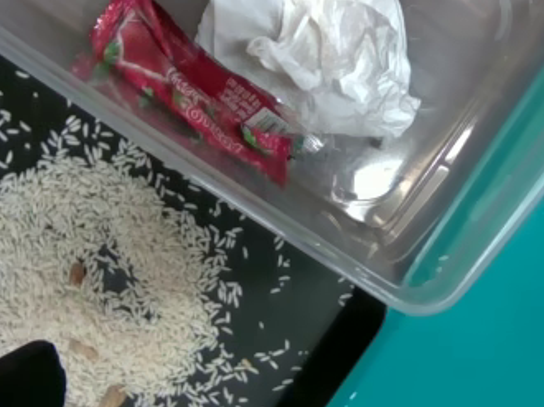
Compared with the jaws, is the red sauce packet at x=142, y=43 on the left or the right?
left
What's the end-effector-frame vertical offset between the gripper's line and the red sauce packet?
up: 0.020 meters
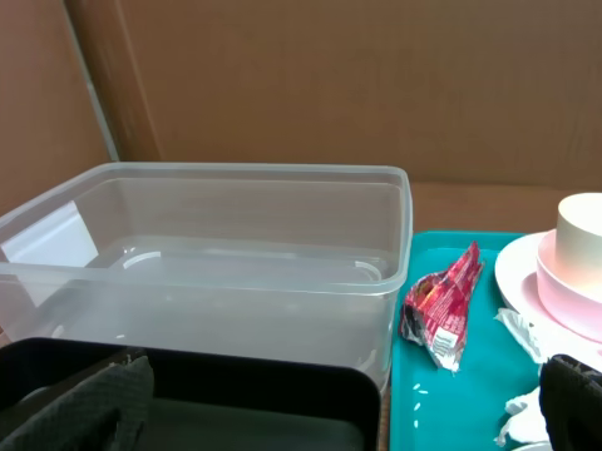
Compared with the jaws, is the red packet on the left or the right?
right
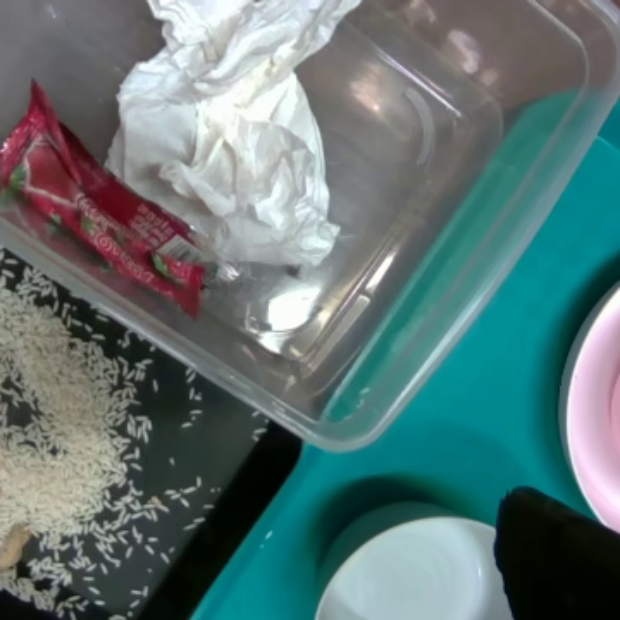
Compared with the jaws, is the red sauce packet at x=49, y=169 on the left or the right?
left
